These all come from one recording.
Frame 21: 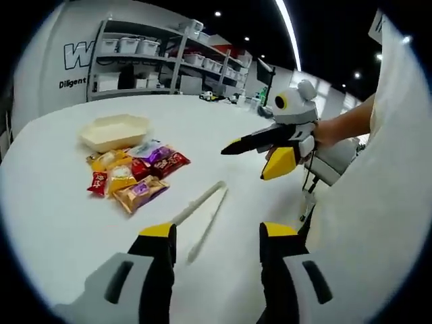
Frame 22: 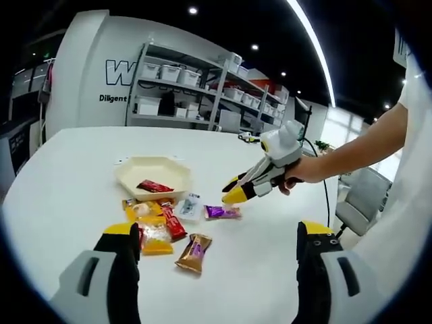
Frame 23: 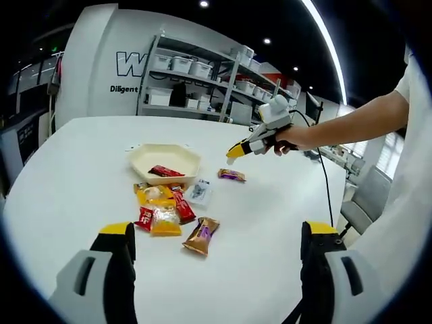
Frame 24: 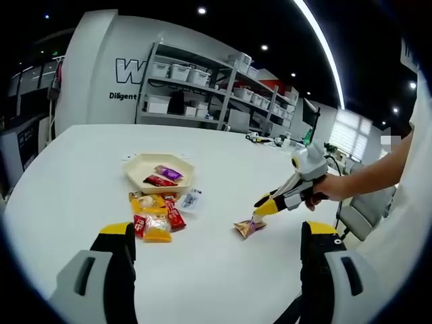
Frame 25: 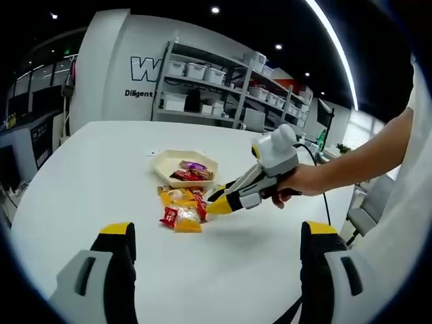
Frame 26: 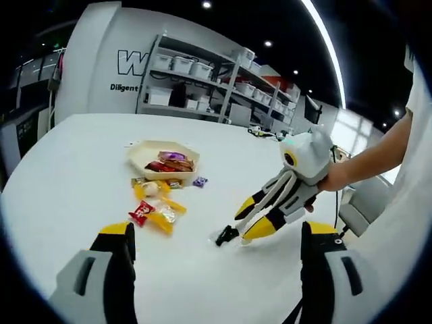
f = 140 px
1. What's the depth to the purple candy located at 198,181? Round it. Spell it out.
Fourteen inches
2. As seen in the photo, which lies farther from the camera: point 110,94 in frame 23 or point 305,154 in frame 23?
Point 110,94 in frame 23
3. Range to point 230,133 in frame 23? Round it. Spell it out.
Forty inches
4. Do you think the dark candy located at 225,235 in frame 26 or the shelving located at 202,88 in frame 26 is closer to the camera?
The dark candy
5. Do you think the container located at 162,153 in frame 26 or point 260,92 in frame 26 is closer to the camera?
The container located at 162,153 in frame 26
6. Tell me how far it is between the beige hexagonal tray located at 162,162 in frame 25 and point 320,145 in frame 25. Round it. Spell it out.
Fifty-four inches
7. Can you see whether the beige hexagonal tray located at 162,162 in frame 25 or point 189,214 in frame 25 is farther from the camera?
The beige hexagonal tray located at 162,162 in frame 25
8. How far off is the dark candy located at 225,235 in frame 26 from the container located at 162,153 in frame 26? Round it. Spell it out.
Twelve inches
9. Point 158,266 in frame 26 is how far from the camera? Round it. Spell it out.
Six inches
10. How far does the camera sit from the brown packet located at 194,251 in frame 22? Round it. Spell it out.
Seven inches
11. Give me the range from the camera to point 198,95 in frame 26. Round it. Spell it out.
One hundred three inches
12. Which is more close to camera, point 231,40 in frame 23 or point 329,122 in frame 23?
Point 329,122 in frame 23
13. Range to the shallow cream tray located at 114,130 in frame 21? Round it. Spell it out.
Thirteen inches
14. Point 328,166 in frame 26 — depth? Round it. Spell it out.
Seven inches
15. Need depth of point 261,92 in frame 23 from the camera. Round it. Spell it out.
One hundred twenty inches
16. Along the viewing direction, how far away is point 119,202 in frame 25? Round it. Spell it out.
Ten inches
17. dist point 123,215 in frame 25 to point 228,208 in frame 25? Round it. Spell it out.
Eight inches
